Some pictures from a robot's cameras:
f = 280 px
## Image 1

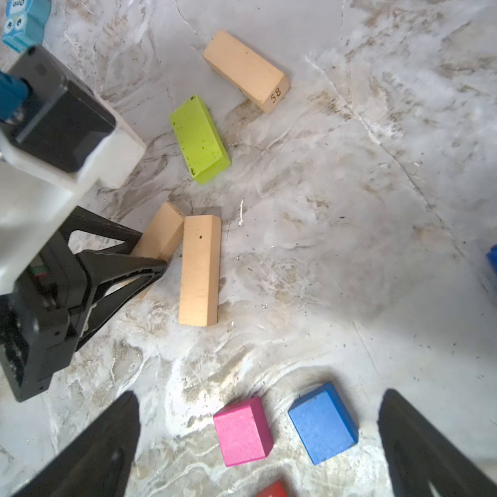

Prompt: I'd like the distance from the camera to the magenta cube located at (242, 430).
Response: Maybe 17.6 cm.

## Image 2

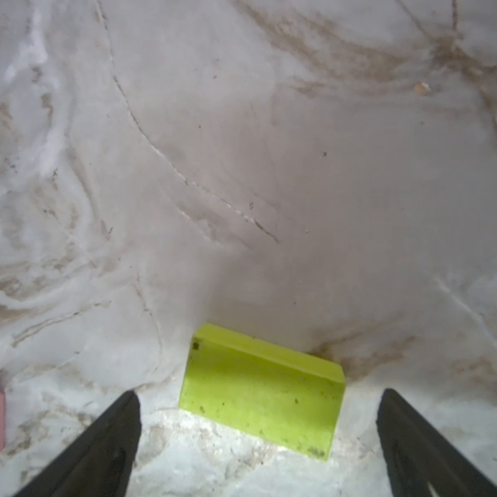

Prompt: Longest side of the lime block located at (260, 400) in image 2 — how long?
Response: Probably 6.0 cm.

